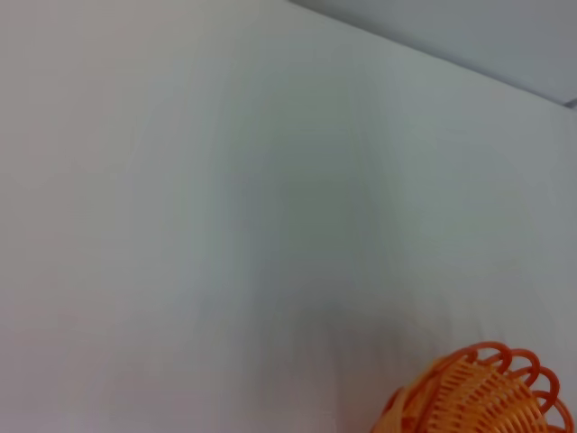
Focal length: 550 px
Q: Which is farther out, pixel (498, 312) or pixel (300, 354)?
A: Pixel (498, 312).
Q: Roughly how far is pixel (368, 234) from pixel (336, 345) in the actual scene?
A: 65mm.
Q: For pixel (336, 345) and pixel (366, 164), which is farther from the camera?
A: Pixel (366, 164).
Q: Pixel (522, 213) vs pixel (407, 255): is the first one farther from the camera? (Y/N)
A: Y.
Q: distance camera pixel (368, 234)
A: 297mm.
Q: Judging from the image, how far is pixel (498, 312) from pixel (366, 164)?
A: 122mm.
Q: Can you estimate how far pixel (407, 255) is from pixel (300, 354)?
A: 93mm.
